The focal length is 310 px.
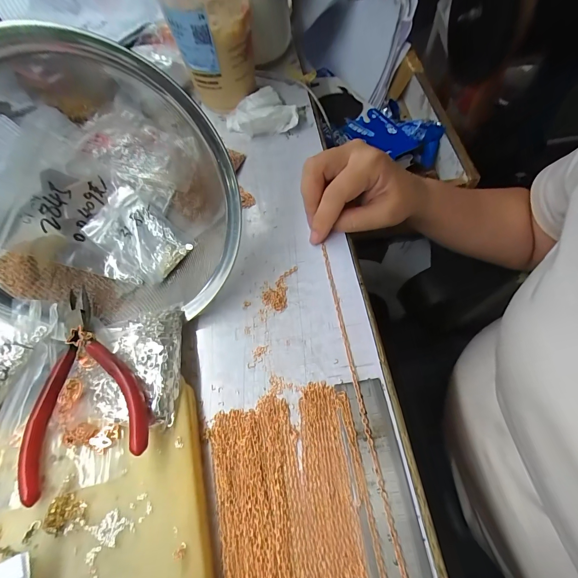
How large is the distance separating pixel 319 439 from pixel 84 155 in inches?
11.73

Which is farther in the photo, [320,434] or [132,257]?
[132,257]

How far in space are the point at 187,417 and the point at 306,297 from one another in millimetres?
110

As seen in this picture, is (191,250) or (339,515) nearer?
(339,515)

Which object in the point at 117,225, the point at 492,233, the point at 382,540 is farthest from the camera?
the point at 492,233

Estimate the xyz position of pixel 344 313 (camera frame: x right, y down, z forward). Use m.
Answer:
(0.039, 0.017, 0.218)

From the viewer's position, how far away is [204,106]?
0.338 metres

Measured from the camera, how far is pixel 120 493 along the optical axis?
165mm

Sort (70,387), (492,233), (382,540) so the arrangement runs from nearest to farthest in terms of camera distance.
(382,540), (70,387), (492,233)

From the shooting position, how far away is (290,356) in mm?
208

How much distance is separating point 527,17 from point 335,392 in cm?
56.9

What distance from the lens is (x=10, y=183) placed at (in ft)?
0.883

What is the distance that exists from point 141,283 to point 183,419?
0.376 ft

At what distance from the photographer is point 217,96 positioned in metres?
0.325

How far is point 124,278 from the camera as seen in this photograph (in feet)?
0.787

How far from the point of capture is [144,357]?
0.625 feet

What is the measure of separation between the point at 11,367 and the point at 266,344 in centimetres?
16.0

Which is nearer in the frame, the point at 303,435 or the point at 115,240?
the point at 303,435

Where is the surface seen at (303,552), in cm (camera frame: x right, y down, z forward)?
(0.8, 13.6, 16.0)

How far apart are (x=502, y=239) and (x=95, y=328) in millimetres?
381

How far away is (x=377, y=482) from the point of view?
0.170 m

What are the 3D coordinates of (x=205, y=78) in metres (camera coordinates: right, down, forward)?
(-0.084, -0.210, 0.309)

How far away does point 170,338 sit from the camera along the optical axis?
19.8cm
